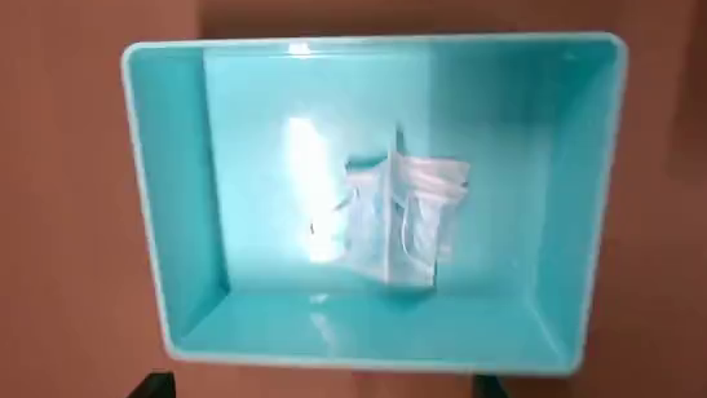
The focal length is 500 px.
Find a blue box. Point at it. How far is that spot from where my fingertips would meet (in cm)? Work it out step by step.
Where the fingertips would meet: at (327, 383), depth ≈ 15.6 cm
Blue box: at (173, 240), depth ≈ 40.5 cm
Forward = object depth - fingertip depth = 40.5 - 15.6 = 24.9 cm
Right of the fingertips ≈ -13.7 cm
Down from the fingertips ≈ -3.4 cm
Total distance = sqrt(forward^2 + right^2 + down^2) = sqrt(24.9^2 + (-13.7)^2 + (-3.4)^2) = 28.6 cm
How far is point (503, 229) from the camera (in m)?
0.448
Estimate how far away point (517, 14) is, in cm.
39.1
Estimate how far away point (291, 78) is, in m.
0.424
